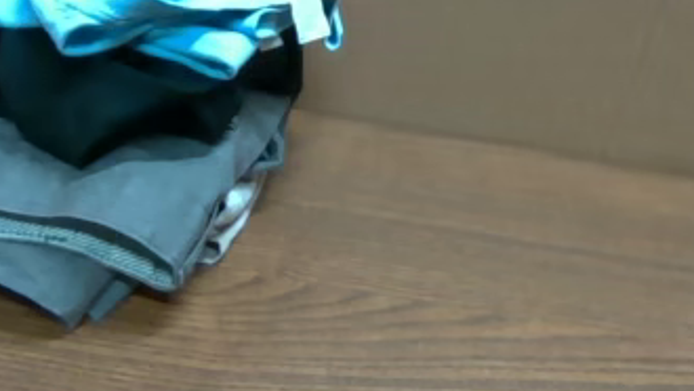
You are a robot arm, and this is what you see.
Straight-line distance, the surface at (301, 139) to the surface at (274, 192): 9.3 cm.
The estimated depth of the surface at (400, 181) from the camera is 53.5 cm.
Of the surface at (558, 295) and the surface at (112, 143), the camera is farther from the surface at (558, 295).
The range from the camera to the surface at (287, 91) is 48.0 cm.
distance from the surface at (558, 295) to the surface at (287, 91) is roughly 22.8 cm
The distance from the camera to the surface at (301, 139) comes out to 57.1 cm.
